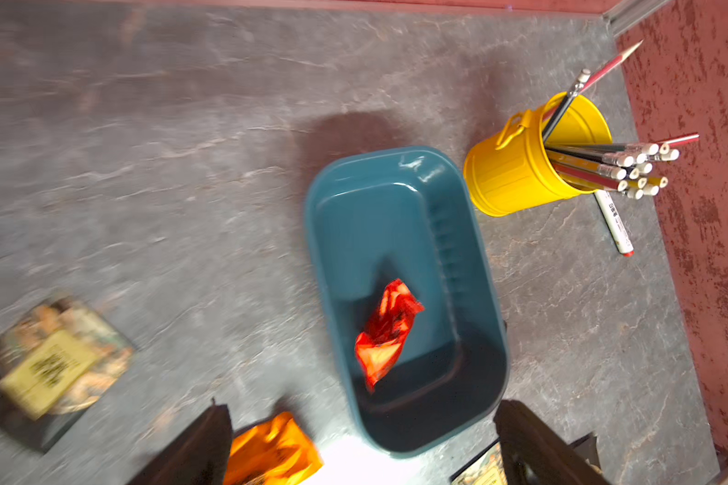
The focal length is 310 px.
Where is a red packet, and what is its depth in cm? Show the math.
Position in the image: (382, 339)
Endpoints: (364, 372), (409, 291)
Apparent size = sqrt((409 - 364)**2 + (372 - 291)**2) = 93 px
Actual size ~ 8.2 cm
Depth = focal length * actual size / apparent size = 310 * 8.2 / 93 = 27.3 cm
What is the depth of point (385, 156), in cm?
28.2
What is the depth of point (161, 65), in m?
0.287
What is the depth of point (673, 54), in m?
0.500
